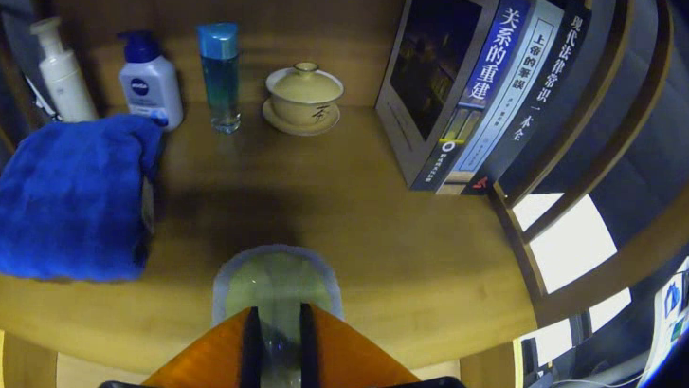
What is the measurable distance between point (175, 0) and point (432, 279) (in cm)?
41.9

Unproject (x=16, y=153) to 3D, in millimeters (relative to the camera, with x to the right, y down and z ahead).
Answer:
(-310, -46, 168)

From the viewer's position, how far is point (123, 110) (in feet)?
1.073

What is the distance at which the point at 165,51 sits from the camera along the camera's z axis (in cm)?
28.9

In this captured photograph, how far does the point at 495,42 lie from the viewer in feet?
0.614

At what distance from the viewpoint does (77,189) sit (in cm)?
17.5

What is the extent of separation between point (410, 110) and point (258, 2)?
21.8 centimetres

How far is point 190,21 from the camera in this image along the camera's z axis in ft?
0.879

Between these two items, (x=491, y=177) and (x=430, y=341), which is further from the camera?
(x=491, y=177)

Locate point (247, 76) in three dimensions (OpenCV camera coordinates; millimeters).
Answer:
(-116, -172, 353)

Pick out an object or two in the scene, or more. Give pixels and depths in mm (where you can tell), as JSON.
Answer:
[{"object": "open drawer", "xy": [86, 384], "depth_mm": 191}, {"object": "folded blue towel", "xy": [68, 201], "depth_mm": 166}, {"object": "saucer", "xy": [301, 131], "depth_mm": 344}, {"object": "white pump bottle", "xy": [63, 72], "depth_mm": 201}, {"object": "clear blue bottle", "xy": [219, 77]}, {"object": "blue cap", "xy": [139, 47], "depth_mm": 222}]

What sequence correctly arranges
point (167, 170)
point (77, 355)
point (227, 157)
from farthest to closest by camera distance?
point (227, 157), point (167, 170), point (77, 355)

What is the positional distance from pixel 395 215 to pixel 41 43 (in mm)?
428

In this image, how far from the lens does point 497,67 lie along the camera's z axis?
0.205 m

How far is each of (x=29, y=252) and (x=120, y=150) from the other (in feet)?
0.407

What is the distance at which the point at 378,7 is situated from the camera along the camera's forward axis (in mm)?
302

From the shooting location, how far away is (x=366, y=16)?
0.311 meters

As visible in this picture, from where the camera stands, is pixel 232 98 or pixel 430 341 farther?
pixel 232 98
